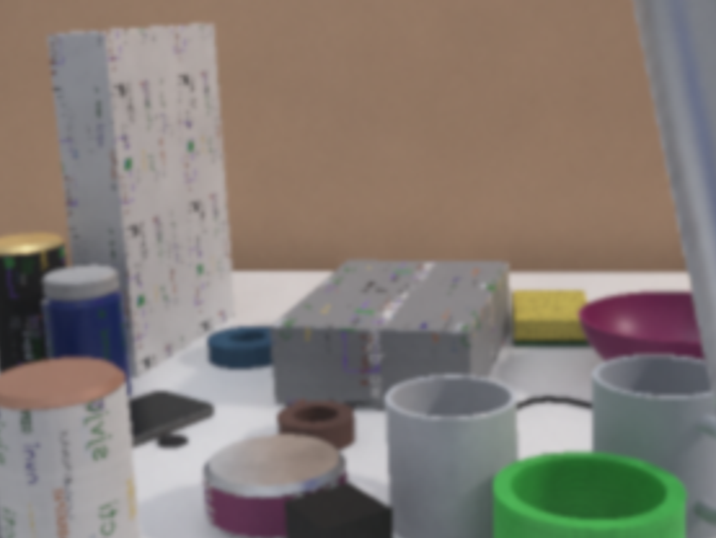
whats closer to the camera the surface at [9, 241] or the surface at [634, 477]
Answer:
The surface at [634, 477]
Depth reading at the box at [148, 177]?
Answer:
0.926 m
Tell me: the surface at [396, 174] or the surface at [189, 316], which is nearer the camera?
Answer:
The surface at [189, 316]
